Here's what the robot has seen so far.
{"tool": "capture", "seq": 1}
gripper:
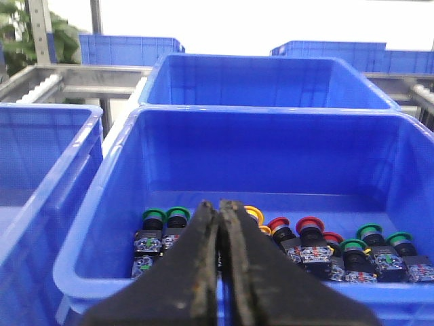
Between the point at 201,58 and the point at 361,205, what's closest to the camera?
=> the point at 361,205
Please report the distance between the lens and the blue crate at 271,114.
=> approximately 511 millimetres
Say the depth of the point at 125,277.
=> approximately 416 millimetres
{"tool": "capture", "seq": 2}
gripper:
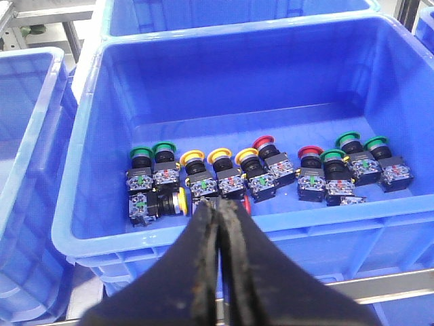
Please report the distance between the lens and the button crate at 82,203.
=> approximately 312 millimetres
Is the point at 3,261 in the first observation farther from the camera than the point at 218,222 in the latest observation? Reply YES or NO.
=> YES
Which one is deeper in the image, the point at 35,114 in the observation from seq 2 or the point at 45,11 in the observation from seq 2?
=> the point at 45,11 in the observation from seq 2
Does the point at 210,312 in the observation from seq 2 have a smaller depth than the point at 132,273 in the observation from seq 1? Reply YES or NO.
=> YES
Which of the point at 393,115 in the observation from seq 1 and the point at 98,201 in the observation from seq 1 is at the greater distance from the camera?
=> the point at 393,115 in the observation from seq 1
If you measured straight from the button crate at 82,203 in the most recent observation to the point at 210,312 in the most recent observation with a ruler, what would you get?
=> approximately 276 millimetres
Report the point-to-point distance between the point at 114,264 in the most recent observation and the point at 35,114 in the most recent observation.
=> approximately 197 millimetres
